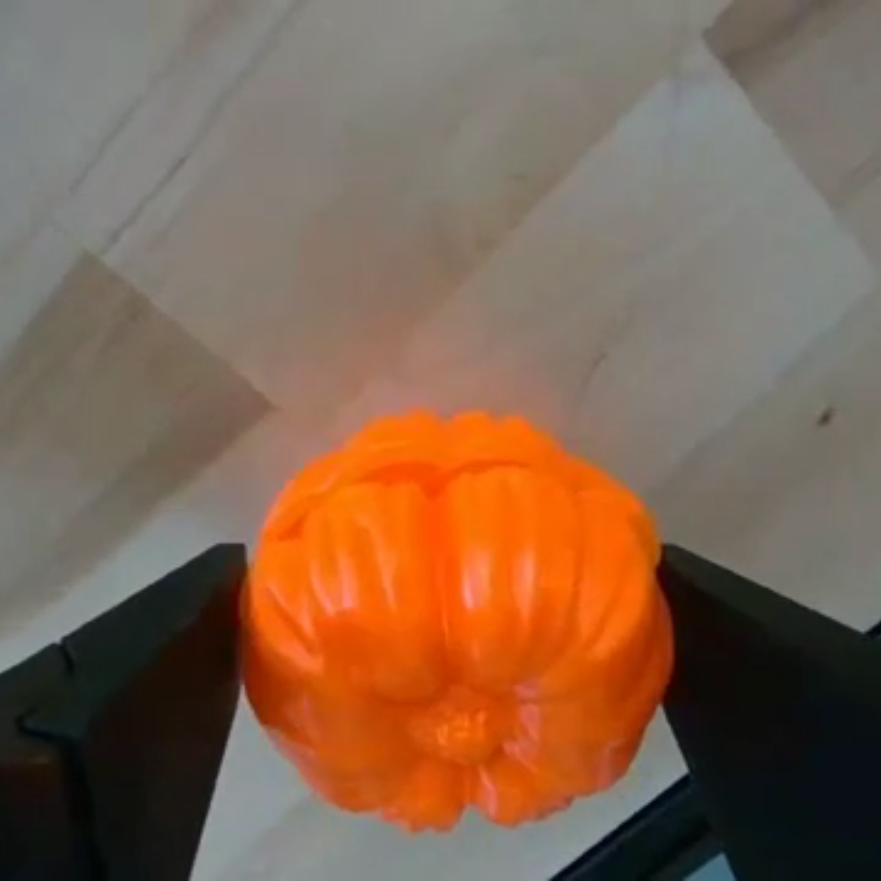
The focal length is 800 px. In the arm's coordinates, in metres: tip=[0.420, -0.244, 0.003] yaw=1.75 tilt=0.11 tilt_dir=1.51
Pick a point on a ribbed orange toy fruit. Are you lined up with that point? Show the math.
Ribbed orange toy fruit: pixel (456, 613)
Where the gripper would land: (461, 586)
Error right in the image ≈ -0.006 m
Error up in the image ≈ 0.013 m (measured parallel to the ground, though from here the point appears below the landing spot)
Image right, in the arm's axes = (cos(yaw), sin(yaw)) = (cos(1.75), sin(1.75)) = (-0.178, 0.984)
Image up, in the arm's axes = (-sin(yaw), cos(yaw)) = (-0.984, -0.178)
Move = error right × image right + error up × image up = -0.006 × (-0.178, 0.984) + 0.013 × (-0.984, -0.178) = (-0.012, -0.008) m
Goal = tip + move = (0.420, -0.244) + (-0.012, -0.008) = (0.408, -0.252) m
Length of the move = √((-0.012)² + (-0.008)²) = 0.014 m
Lined up (within 0.02 m)? 0.014 < 0.02, so yes
